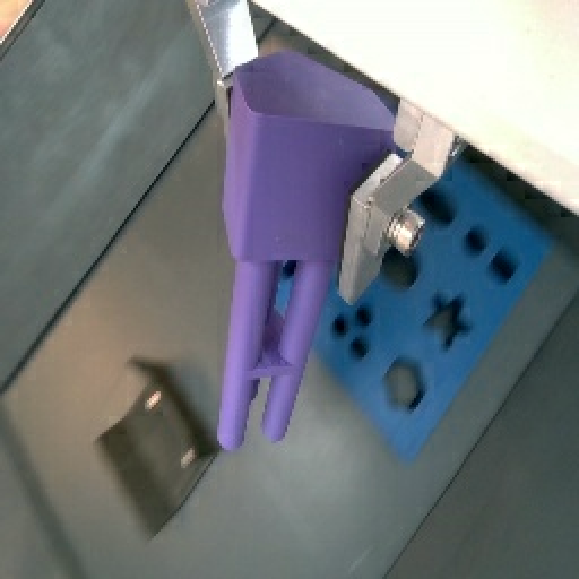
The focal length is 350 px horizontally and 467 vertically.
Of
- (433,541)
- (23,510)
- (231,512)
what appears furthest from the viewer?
(23,510)

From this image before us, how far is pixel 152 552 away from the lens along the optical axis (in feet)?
1.459

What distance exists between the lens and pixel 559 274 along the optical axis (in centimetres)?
40.1

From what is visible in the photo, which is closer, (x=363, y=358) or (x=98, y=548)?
(x=363, y=358)

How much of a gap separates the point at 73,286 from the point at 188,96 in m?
0.274

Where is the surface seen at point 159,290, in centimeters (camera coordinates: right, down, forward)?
(-17.7, 0.1, 50.5)

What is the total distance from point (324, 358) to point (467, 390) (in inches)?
6.61

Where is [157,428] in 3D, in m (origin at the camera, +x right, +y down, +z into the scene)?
(-0.165, 0.138, 0.463)

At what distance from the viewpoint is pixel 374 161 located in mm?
121

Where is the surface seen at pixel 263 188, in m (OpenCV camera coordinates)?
(-0.006, -0.025, 0.118)

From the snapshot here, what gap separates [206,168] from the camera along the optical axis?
20.55 inches

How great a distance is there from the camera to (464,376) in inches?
14.18

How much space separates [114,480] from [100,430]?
3.07 inches

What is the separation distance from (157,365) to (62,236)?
20.8 cm

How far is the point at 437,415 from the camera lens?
35.9 centimetres

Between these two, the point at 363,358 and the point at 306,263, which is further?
the point at 363,358

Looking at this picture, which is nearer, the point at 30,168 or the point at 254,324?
the point at 254,324

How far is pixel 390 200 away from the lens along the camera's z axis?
10.2cm

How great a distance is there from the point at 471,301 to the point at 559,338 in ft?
0.352

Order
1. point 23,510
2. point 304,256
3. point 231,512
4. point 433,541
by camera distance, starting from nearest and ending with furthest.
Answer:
point 304,256 → point 433,541 → point 231,512 → point 23,510

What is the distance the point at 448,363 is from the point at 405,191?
30.9 centimetres

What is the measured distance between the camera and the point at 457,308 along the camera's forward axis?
1.257 feet

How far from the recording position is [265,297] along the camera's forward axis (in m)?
0.149
